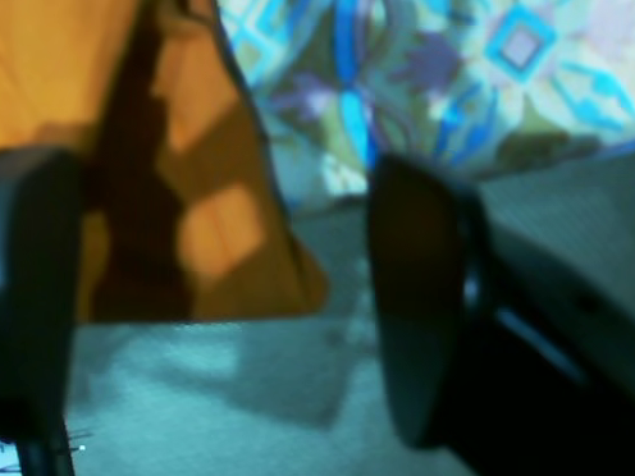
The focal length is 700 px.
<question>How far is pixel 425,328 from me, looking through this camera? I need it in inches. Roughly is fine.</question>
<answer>around 4 inches</answer>
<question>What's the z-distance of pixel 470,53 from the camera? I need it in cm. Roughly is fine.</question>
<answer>around 16 centimetres</answer>
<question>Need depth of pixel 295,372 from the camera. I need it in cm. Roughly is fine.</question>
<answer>around 106 centimetres</answer>
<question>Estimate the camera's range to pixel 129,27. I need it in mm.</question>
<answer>around 103 millimetres</answer>
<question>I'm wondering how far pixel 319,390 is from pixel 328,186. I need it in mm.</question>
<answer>around 940 millimetres</answer>
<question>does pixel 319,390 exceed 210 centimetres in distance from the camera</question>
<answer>no</answer>
